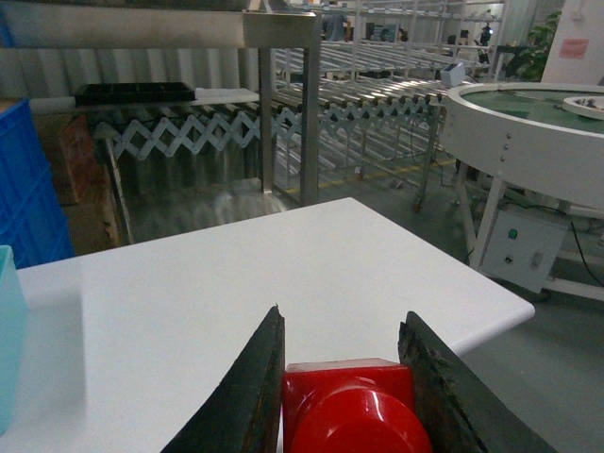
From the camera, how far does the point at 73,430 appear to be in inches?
14.99

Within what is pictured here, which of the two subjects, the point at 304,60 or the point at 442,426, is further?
the point at 304,60

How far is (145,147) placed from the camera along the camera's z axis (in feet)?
5.104

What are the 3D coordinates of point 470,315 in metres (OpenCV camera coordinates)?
(0.242, 0.119, 0.562)

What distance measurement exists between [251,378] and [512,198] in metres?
1.781

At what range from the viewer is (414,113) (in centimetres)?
224.9

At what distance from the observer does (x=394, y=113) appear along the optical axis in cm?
216.6

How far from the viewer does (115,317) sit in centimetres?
53.5

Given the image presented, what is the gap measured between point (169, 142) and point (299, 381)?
172.4 centimetres

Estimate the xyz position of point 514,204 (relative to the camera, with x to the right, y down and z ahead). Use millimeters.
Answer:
(874, -133, 1589)

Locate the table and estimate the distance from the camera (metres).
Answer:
(189, 312), 0.552 metres

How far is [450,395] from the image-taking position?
0.070m

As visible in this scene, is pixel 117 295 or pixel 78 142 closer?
pixel 117 295

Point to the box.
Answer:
(8, 330)

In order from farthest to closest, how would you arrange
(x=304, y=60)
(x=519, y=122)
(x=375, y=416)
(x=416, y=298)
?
(x=519, y=122)
(x=304, y=60)
(x=416, y=298)
(x=375, y=416)

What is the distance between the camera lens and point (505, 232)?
1570mm

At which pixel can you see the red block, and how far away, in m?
(351, 411), 0.070 m

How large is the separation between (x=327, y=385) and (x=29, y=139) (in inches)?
40.37

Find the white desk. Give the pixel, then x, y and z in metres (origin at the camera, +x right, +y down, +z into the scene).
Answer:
(236,283), at (-0.116, 0.079, 0.622)

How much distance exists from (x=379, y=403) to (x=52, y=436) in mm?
436

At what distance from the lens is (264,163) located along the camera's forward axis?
1556mm

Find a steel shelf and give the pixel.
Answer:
(283,105)
